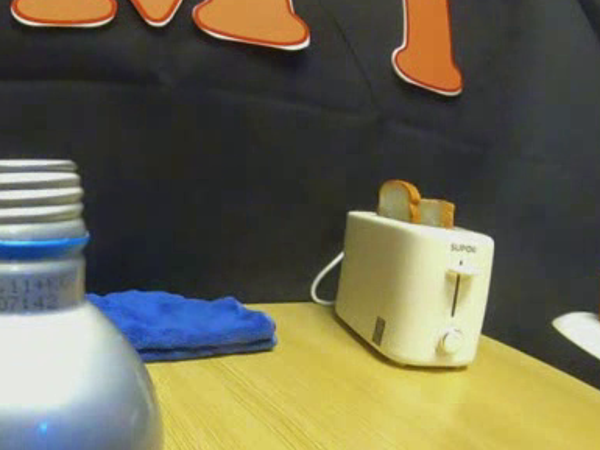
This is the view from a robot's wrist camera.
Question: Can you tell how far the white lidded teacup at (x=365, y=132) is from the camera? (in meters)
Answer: This image doesn't seem to have a white lidded teacup in it.

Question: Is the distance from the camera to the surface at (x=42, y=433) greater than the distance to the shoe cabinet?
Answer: I can't tell, because I don't see any shoe cabinet.

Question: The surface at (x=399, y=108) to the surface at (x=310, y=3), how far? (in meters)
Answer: roughly 0.219 m

